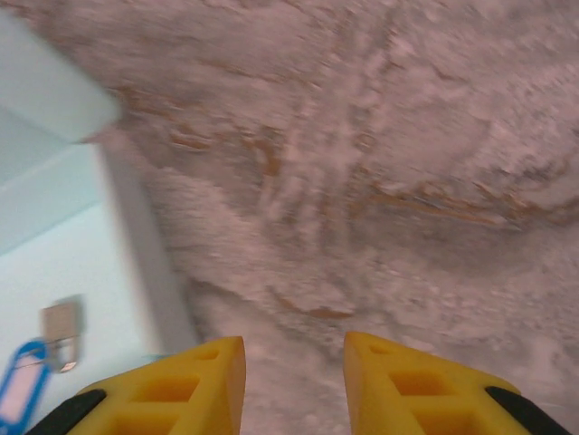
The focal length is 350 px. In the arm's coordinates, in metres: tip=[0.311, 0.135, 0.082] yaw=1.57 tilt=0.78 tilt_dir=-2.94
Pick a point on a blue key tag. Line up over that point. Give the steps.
Blue key tag: at (27, 375)
Spot straight below the gripper: (325, 343)
Error right in the picture ≈ -0.150 m
Error up in the picture ≈ -0.013 m
Picture right, in the arm's axes = (cos(yaw), sin(yaw)) = (cos(1.57), sin(1.57)) = (0.001, 1.000)
Picture up, in the arm's axes = (-sin(yaw), cos(yaw)) = (-1.000, 0.001)
Move = error right * picture right + error up * picture up = -0.150 * (0.001, 1.000) + (-0.013) * (-1.000, 0.001) = (0.013, -0.150) m
Goal = tip + move = (0.311, 0.135) + (0.013, -0.150) = (0.324, -0.015) m
Distance to move = sqrt(0.013^2 + (-0.150)^2) = 0.151 m
Already lined up (within 0.02 m)? 0.151 >= 0.02, so no
